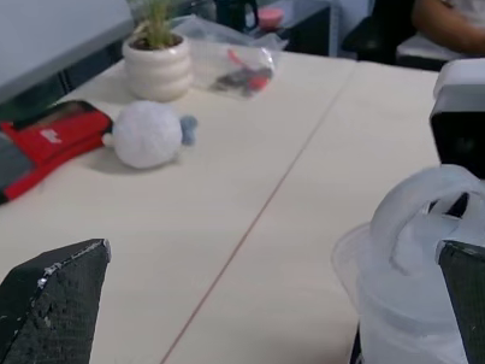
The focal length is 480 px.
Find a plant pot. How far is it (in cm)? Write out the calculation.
Location: (159, 74)
Edges: (126, 73), (191, 68)
Apparent size = √((191 − 126)² + (73 − 68)²) = 65 px
True size ≈ 9.3 cm
Depth = focal length × true size / apparent size = 480 × 9.3 / 65 = 68.7 cm
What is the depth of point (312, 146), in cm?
59.1
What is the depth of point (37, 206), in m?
0.513
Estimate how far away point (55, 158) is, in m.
0.562
